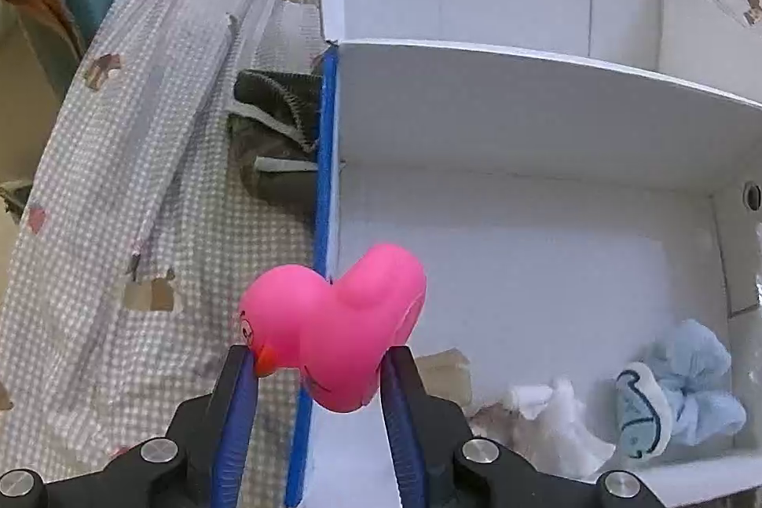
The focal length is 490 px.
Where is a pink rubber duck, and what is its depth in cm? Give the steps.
Location: (308, 323)
Edges: (260, 277), (398, 345)
Size in pixels = sqrt((398 - 260)^2 + (345 - 277)^2) = 154 px
True size: about 3.9 cm
Depth = focal length * true size / size in pixels = 490 * 3.9 / 154 = 12.4 cm
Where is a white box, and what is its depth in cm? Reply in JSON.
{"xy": [569, 206], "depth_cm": 32.9}
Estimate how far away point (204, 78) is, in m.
0.433
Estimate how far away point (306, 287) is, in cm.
11.9
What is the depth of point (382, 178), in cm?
34.9
